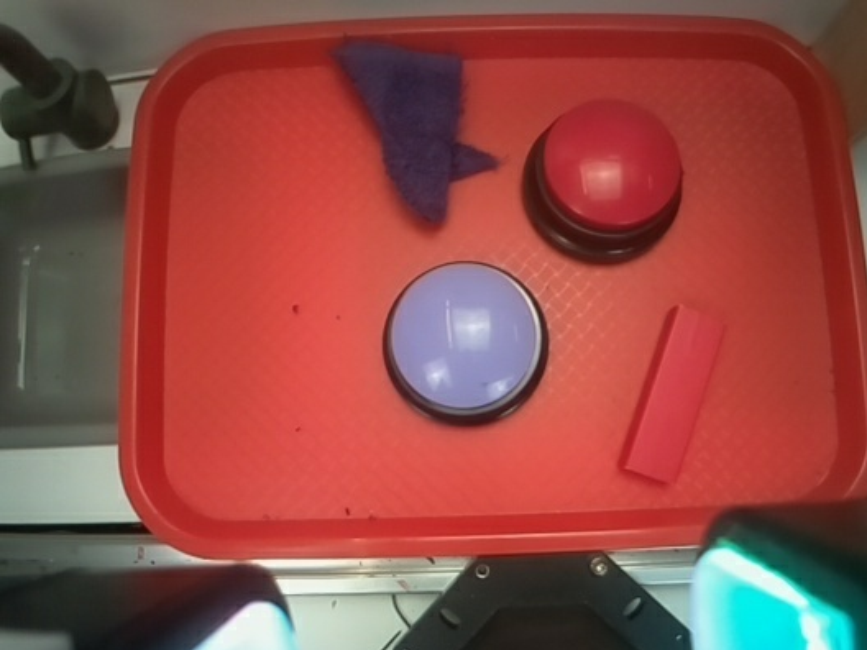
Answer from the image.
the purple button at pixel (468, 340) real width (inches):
3
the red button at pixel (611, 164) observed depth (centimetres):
27
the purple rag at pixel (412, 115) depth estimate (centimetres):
29
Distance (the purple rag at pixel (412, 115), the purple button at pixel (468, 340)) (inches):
5
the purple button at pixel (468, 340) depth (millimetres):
273
